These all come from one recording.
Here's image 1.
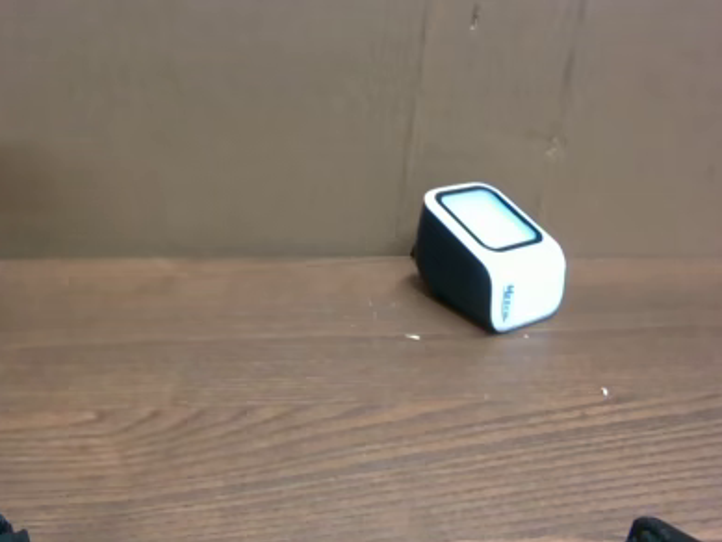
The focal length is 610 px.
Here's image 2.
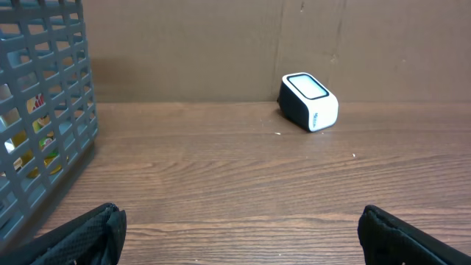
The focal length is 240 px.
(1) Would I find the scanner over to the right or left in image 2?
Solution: right
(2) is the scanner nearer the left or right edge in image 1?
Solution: right
